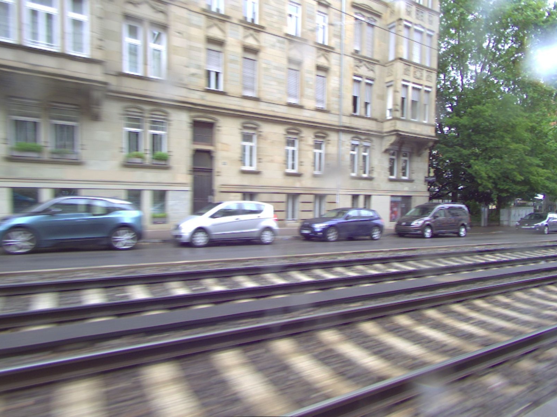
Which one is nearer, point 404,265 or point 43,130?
point 404,265

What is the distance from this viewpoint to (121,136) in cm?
1423

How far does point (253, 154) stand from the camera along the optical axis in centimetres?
1794

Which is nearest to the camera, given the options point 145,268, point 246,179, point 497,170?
point 145,268

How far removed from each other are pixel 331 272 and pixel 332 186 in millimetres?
13148

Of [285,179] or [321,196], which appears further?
[321,196]

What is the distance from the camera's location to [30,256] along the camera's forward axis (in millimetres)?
8756

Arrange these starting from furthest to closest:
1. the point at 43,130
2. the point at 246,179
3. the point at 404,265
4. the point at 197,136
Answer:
the point at 246,179
the point at 197,136
the point at 43,130
the point at 404,265

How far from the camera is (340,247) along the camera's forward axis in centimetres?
1122

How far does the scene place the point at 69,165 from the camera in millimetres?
13210

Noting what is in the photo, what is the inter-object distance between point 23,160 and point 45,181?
3.20 feet

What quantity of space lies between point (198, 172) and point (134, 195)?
10.2ft

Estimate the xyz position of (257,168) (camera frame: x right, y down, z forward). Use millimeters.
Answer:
(-1084, -2003, 17793)

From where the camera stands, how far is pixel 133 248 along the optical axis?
33.5 feet

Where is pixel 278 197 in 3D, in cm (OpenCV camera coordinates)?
(0, -55, 1846)

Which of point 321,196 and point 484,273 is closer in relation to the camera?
point 484,273

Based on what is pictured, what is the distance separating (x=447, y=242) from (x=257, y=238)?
7931mm

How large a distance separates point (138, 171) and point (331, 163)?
10.9 m

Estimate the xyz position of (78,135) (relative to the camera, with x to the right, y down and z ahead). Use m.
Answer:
(-7.94, -2.80, 13.38)

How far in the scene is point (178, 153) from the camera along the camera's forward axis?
15508 millimetres

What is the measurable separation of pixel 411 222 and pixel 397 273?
11.4 metres

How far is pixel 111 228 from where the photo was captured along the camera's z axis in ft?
33.3

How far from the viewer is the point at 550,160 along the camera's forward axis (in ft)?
88.1
